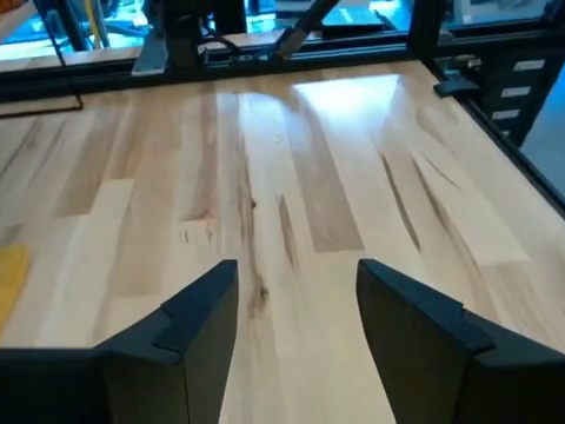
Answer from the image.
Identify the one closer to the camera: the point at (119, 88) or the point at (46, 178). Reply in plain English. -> In this photo, of the point at (119, 88) and the point at (46, 178), the one closer to the camera is the point at (46, 178).
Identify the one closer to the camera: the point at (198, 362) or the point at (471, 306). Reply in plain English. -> In this photo, of the point at (198, 362) and the point at (471, 306), the one closer to the camera is the point at (198, 362).
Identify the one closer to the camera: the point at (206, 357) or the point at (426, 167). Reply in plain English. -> In this photo, of the point at (206, 357) and the point at (426, 167), the one closer to the camera is the point at (206, 357).
